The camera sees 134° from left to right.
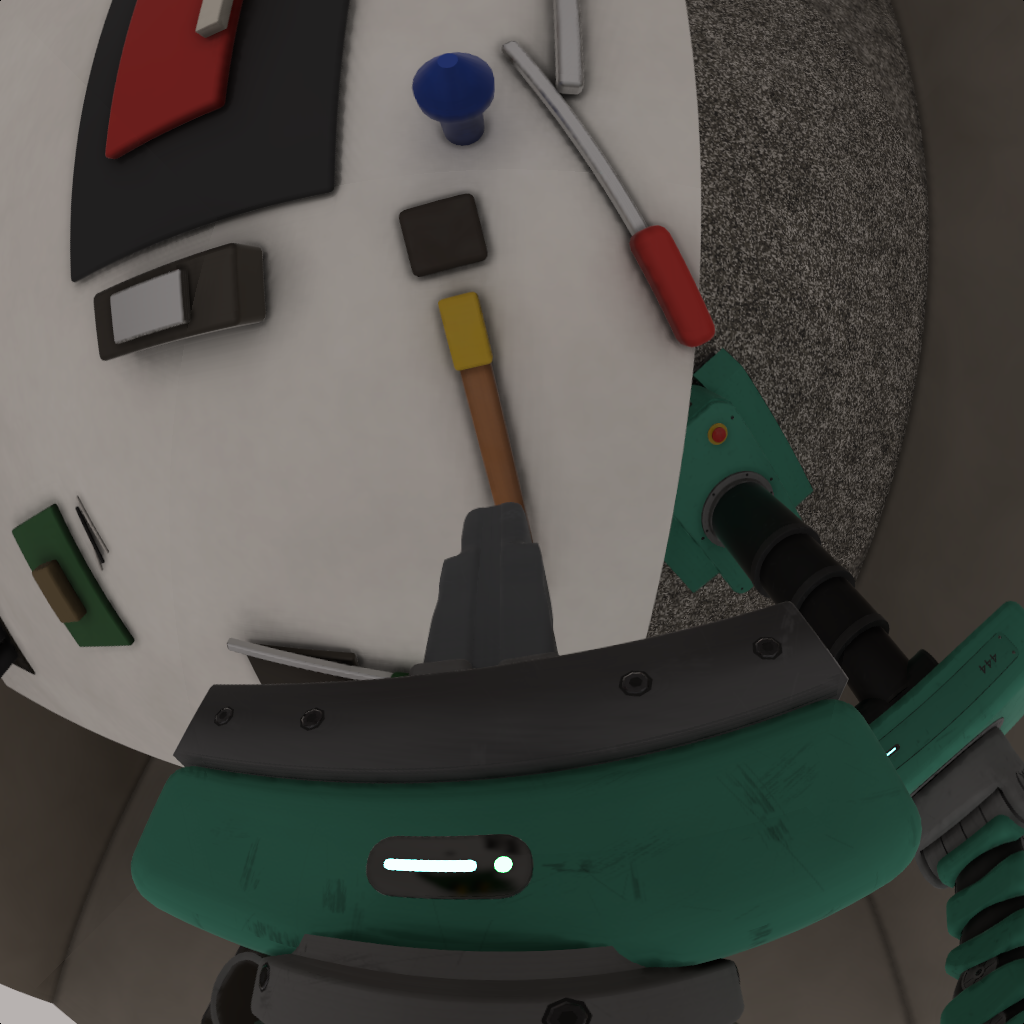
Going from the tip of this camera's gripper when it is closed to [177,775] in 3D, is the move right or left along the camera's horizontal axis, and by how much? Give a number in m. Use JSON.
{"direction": "left", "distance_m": 0.051}

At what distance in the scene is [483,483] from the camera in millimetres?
338

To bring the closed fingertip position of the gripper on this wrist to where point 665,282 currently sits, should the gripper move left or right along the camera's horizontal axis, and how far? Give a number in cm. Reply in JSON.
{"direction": "right", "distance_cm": 10.5}

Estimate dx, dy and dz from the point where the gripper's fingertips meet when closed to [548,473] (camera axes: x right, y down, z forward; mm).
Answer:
(33, -36, 182)

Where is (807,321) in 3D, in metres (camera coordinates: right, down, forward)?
(0.815, -0.525, 0.930)

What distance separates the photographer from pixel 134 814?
1077mm

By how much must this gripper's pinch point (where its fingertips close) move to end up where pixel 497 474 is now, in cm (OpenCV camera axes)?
(-0.6, -3.3, 16.3)

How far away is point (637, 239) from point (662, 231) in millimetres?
18

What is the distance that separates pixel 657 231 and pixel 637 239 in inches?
0.58

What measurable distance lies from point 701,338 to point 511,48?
251mm

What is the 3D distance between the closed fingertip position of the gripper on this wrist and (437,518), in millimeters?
206

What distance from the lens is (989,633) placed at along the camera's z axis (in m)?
0.257

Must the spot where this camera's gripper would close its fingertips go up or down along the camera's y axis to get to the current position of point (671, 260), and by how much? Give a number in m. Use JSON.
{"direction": "up", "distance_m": 0.169}

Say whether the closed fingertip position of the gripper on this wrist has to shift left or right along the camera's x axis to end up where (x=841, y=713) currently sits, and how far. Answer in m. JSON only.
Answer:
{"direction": "right", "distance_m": 0.046}

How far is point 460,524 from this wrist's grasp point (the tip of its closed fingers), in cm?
20.5

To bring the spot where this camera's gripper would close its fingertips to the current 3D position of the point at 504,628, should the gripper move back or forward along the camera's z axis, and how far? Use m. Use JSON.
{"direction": "back", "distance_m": 0.062}

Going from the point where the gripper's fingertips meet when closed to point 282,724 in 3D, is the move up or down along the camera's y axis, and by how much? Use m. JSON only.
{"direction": "down", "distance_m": 0.029}

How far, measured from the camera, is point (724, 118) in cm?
68.6

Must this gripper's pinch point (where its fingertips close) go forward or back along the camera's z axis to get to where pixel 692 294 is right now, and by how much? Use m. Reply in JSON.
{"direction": "forward", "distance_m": 0.095}

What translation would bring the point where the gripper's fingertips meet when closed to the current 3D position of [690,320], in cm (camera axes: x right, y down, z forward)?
(12.4, -13.4, 10.3)
